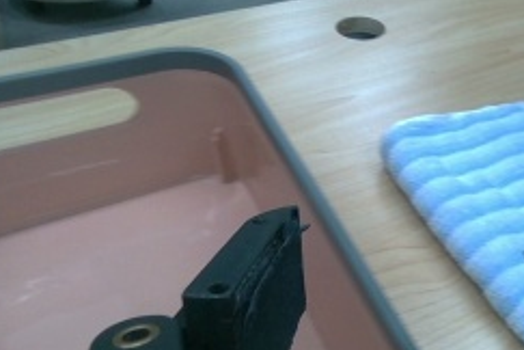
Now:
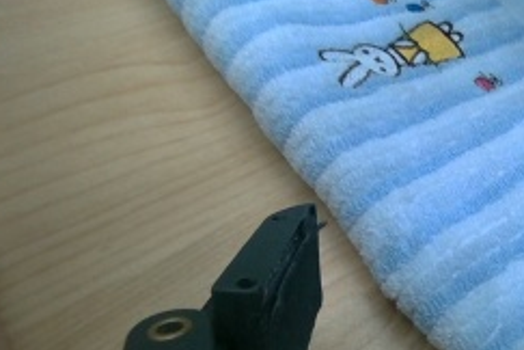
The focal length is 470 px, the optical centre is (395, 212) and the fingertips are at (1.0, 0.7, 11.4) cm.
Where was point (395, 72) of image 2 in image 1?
out of view
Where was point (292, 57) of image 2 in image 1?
[511, 258]
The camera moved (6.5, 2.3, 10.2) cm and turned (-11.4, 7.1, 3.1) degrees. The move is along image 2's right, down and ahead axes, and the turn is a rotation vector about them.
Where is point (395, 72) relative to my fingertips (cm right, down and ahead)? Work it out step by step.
In image 1: out of view, so can't triangulate
Estimated depth ≈ 16.9 cm
Right of the camera = (x - centre x) * depth / focal length = (395 - 395) * 16.9 / 470 = 0.0 cm
Down from the camera = (y - centre y) * depth / focal length = (72 - 212) * 16.9 / 470 = -5.0 cm
From the fingertips = (right, down, depth) - fingertips = (0.0, -5.0, 16.9) - (1.0, 0.7, 11.4) = (-1.0, -5.7, 5.5) cm
Would the fingertips close on that exact spot? no
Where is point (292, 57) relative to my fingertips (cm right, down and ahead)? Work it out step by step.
In image 1: (511, 258)
Lens distortion: small
With the camera's turn undone = (511, 258) rotated by (11.4, -7.1, -3.1) degrees = (450, 159)
Disparity in x = 450 - 292 = 158 px
Pixels from centre = 450 - 395 = 55 px
Depth = (focal length * move right - pixels from centre * move ahead) / disparity = (470 * 6.5 - 55 * 10.2) / 158 = (3055 - 561) / 158 = 2494 / 158 = 15.8 cm
Right of the camera = (x - centre x) * depth / focal length = (292 - 395) * 15.8 / 470 = -3.5 cm
Down from the camera = (y - centre y) * depth / focal length = (57 - 212) * 15.8 / 470 = -5.2 cm
From the fingertips = (right, down, depth) - fingertips = (-3.5, -5.2, 15.8) - (1.0, 0.7, 11.4) = (-4.5, -5.9, 4.4) cm
Would the fingertips close on that exact spot? no
